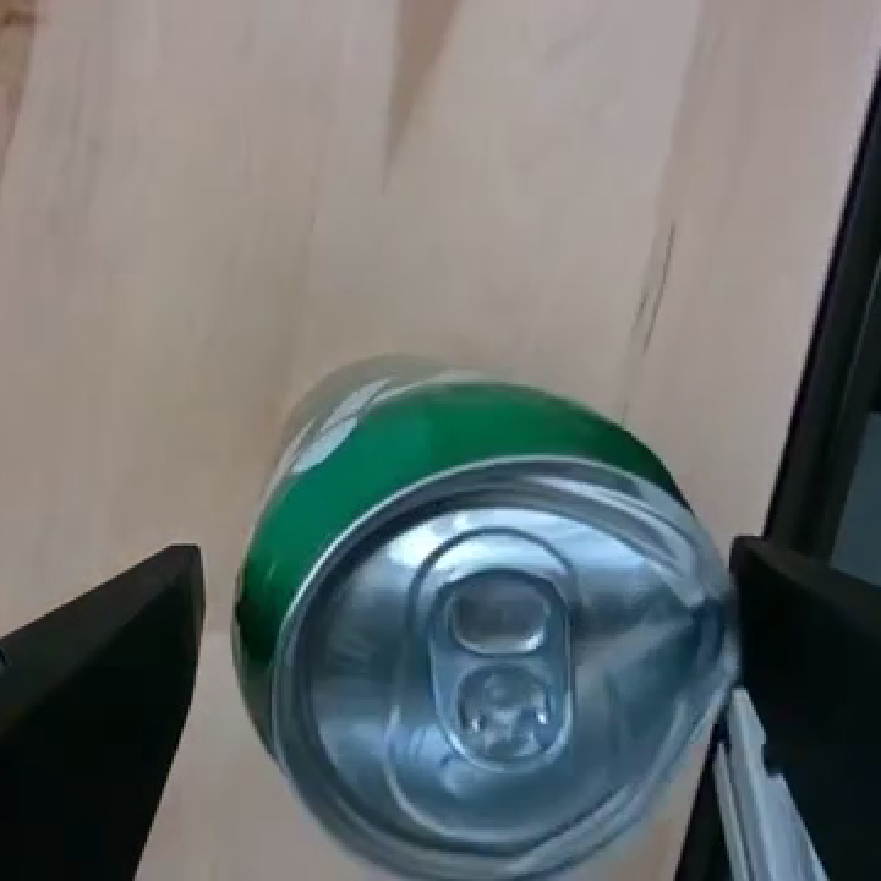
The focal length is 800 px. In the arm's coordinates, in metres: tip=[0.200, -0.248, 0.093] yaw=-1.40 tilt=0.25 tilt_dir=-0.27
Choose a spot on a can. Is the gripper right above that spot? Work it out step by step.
Can: pixel (488, 661)
Going straight down, the gripper lands at: (455, 585)
Gap right in the picture ≈ -0.001 m
Gap up in the picture ≈ -0.003 m
Picture right, in the arm's axes = (cos(yaw), sin(yaw)) = (cos(-1.40), sin(-1.40)) = (0.170, -0.985)
Picture up, in the arm's axes = (-sin(yaw), cos(yaw)) = (0.985, 0.170)
Move = gap right × picture right + gap up × picture up = -0.001 × (0.170, -0.985) + (-0.003) × (0.985, 0.170) = (-0.003, 0.000) m
Target = tip + move = (0.200, -0.248) + (-0.003, 0.000) = (0.197, -0.248) m
Length of the move = √((-0.003)² + 0.000²) = 0.003 m
Lined up (within 0.02 m)? 0.003 < 0.02, so yes
